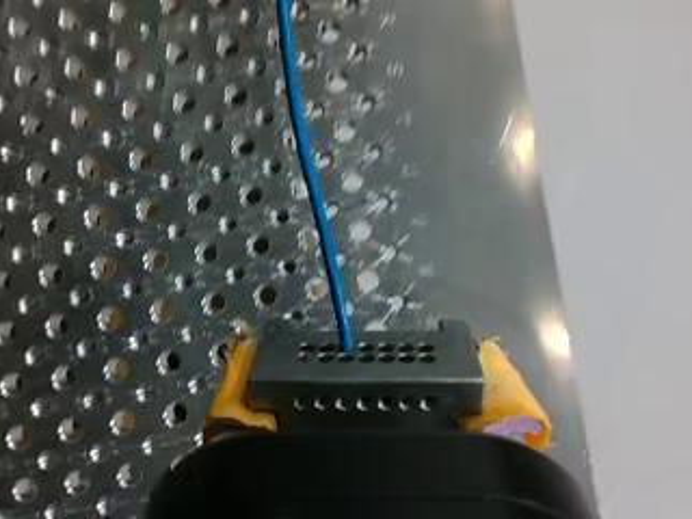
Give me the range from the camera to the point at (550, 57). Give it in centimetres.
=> 26.1 cm from the camera.
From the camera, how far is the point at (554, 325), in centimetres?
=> The point at (554, 325) sits about 24.9 cm away.
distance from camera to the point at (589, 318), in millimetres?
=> It's about 251 mm away.
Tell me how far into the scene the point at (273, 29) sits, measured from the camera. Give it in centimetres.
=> I'd say 26.1 cm.
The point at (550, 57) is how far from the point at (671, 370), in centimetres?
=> ~13.2 cm
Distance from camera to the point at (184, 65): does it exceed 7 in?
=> Yes.
